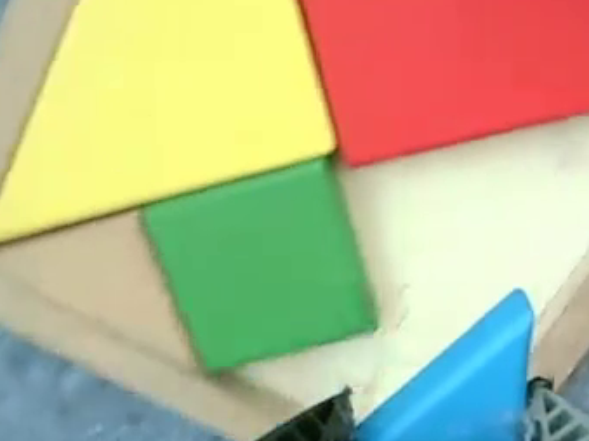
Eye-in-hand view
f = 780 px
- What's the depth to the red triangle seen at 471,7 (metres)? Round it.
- Roughly 0.12 m.
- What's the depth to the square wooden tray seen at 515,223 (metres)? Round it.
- Roughly 0.15 m.
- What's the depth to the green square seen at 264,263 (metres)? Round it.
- Roughly 0.14 m.
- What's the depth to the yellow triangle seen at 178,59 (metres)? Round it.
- Roughly 0.13 m.
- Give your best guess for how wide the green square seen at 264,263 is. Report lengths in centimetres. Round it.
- It measures about 4 cm.
